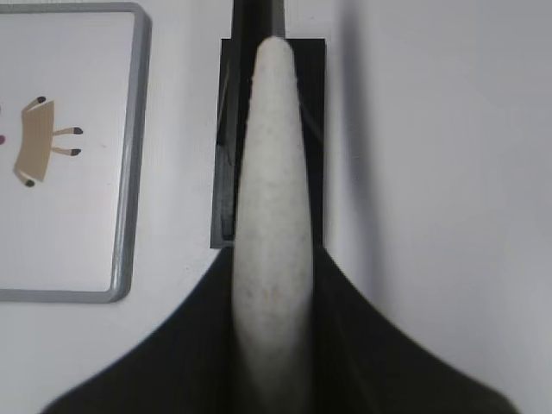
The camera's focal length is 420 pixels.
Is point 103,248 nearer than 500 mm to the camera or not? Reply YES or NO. YES
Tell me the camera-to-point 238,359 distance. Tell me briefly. The range from the camera to point 238,359 is 91 mm.
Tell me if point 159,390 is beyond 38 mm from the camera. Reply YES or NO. YES
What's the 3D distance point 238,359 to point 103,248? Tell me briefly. The distance of point 238,359 from point 103,248 is about 230 mm.
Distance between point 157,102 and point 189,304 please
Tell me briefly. Measured in 3D, the distance from point 157,102 to point 189,304 is 251 mm.
